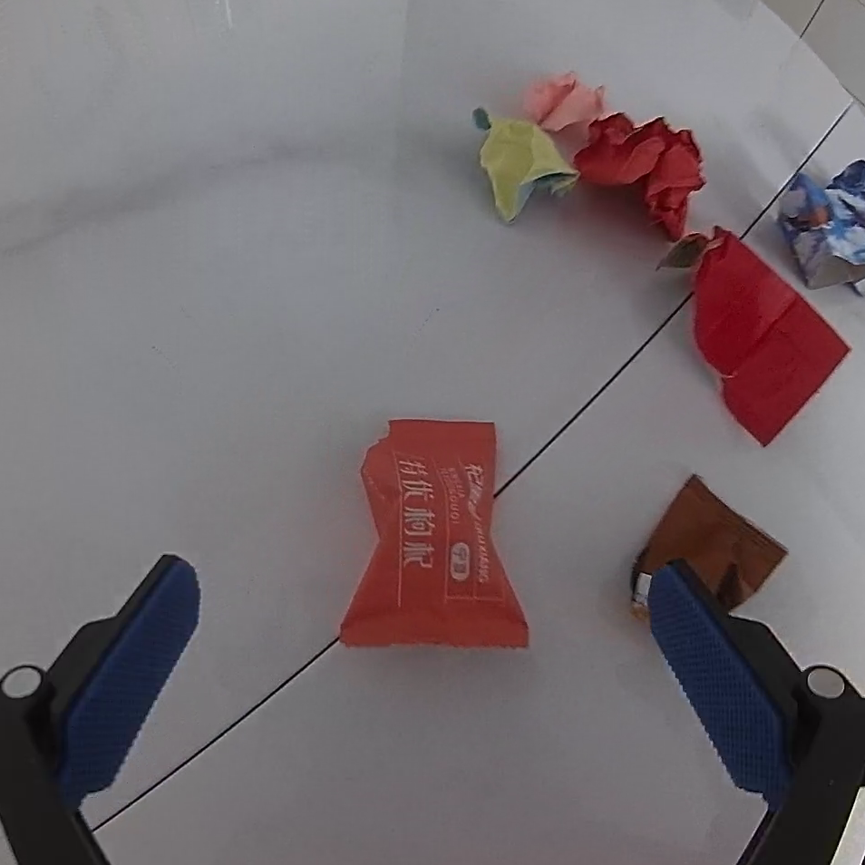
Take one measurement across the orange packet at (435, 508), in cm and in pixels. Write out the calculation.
True size ≈ 6.9 cm
Edges: (434, 643), (436, 420)
Apparent size = √((436 − 434)² + (643 − 420)²) = 223 px
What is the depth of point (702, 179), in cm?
20.8
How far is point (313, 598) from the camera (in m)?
0.17
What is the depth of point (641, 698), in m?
0.17
